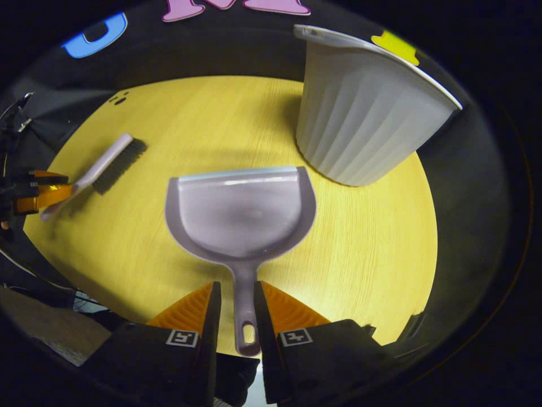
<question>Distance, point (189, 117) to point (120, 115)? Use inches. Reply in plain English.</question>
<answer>The actual distance between point (189, 117) and point (120, 115) is close to 11.0 in.</answer>
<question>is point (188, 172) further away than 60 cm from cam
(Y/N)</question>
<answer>N.</answer>
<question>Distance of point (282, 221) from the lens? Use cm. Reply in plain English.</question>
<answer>The distance from the camera to point (282, 221) is 22.5 cm.</answer>
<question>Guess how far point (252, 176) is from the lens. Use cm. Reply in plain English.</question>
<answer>The distance between the lens and point (252, 176) is 23.7 cm.</answer>
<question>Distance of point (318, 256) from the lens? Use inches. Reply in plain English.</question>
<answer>From where the picture was taken, point (318, 256) is about 8.9 in away.</answer>
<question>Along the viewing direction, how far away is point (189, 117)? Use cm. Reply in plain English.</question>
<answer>In this image, the depth of point (189, 117) is roughly 32.0 cm.</answer>
